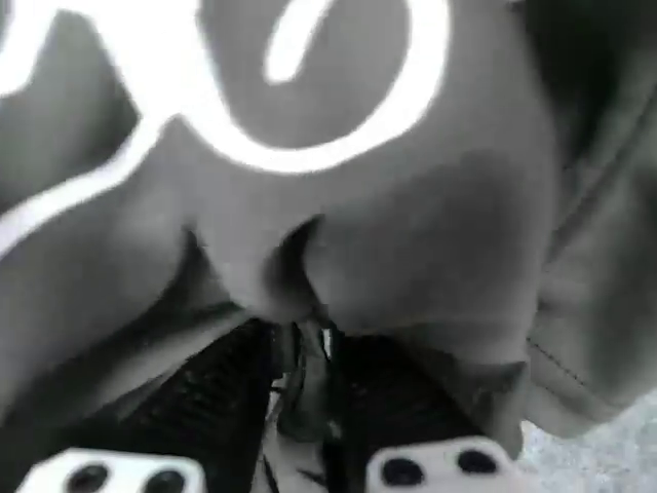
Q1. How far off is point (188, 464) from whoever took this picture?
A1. about 0.072 m

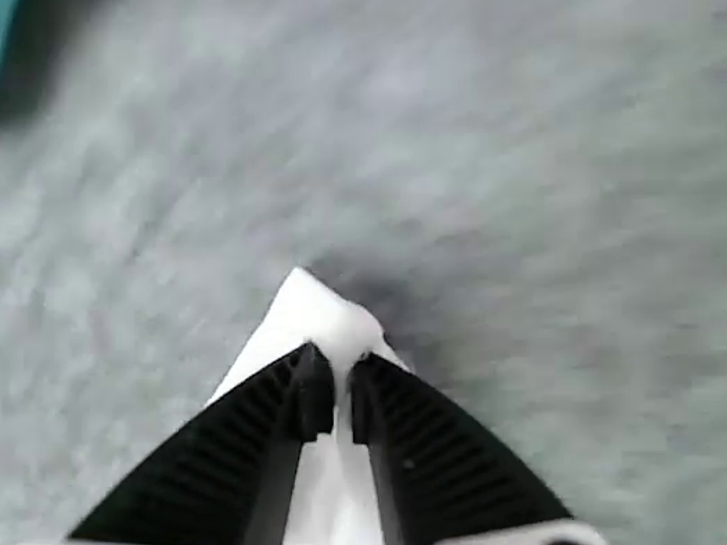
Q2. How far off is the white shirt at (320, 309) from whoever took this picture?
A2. about 0.121 m

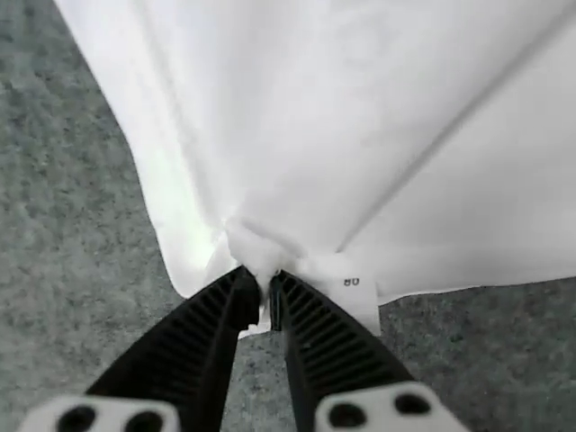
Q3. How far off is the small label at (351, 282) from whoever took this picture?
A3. about 0.133 m

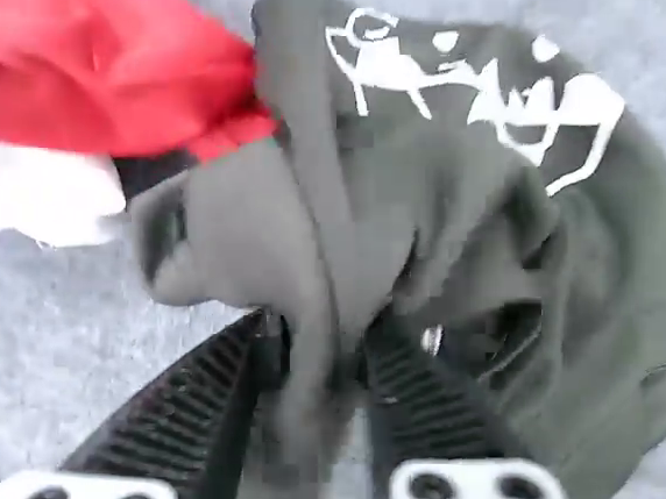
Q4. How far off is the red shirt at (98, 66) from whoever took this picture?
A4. about 0.154 m

